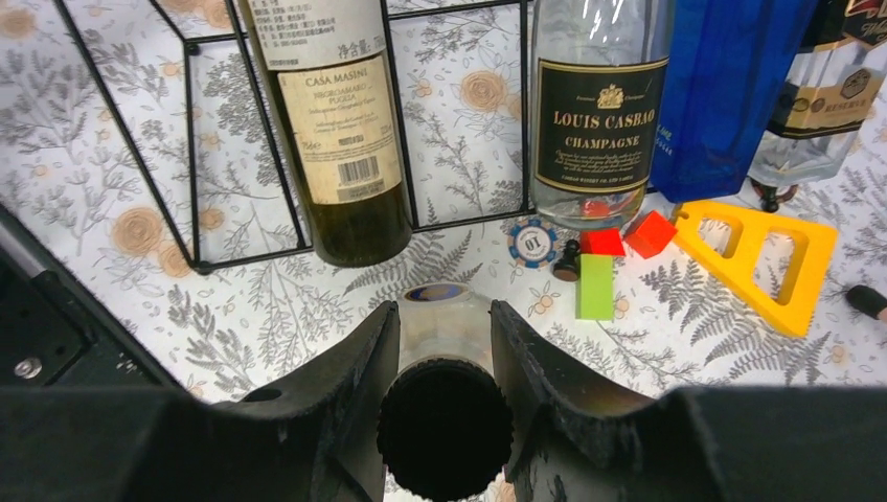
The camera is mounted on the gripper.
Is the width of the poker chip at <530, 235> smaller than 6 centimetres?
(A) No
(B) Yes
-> B
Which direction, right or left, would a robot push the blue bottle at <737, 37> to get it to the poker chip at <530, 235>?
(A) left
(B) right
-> A
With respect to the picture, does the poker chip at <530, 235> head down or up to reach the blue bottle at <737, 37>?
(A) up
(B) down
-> A
